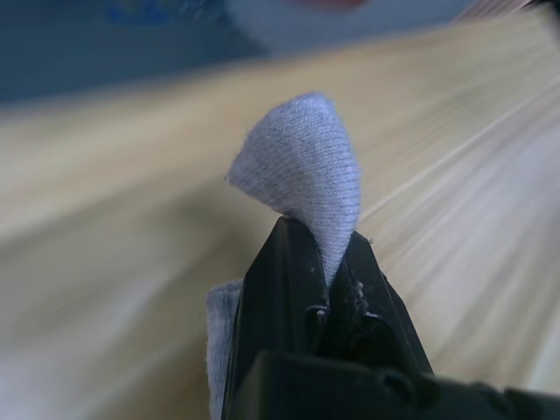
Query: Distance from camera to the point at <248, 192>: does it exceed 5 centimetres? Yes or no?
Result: yes
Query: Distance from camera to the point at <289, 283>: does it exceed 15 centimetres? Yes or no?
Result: no
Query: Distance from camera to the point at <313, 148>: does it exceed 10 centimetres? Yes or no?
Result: no
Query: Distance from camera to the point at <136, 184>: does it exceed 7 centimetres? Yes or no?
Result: yes
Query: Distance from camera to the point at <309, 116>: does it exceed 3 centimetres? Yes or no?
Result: yes
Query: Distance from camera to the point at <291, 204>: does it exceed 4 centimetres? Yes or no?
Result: yes
